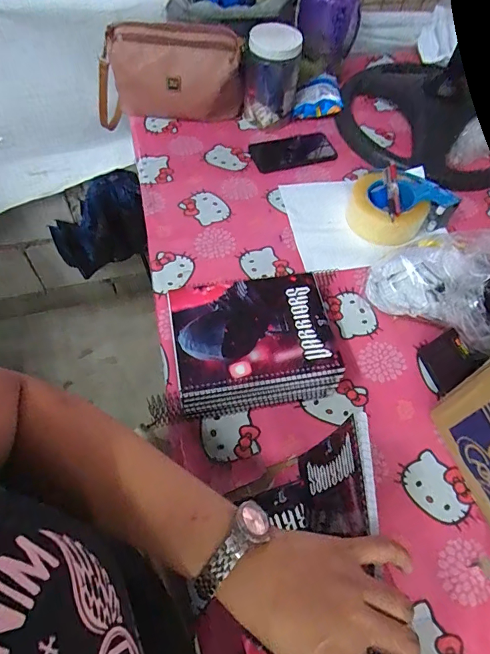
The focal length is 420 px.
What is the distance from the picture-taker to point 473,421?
0.476 metres

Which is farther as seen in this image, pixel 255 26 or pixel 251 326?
pixel 255 26

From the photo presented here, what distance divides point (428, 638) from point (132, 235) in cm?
99.8

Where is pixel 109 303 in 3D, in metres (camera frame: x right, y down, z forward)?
(-0.478, -0.083, 1.471)

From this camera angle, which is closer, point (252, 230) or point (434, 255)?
point (434, 255)

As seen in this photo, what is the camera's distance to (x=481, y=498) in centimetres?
49.6

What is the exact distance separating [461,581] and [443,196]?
0.560 meters

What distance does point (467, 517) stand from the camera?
489mm

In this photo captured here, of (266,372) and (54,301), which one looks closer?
(266,372)

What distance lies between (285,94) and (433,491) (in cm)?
76.0

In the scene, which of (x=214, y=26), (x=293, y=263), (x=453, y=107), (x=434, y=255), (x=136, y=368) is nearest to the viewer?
(x=434, y=255)

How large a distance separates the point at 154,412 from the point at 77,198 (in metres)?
0.820

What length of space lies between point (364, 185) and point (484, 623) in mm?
621

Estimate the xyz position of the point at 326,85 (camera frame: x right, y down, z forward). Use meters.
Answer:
(0.170, -0.504, 0.872)

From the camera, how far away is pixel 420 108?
0.886 meters

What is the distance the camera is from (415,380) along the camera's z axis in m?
0.581

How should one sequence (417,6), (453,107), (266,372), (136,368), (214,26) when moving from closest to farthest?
(266,372), (214,26), (453,107), (417,6), (136,368)

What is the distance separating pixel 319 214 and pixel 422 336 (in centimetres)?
27.9

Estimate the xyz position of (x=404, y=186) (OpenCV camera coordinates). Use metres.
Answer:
(0.269, -0.238, 0.705)

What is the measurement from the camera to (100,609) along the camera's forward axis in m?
0.216

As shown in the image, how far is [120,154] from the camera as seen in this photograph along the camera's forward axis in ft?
3.400

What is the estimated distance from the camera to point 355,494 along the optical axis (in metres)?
0.355

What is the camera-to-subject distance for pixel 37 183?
3.351 ft
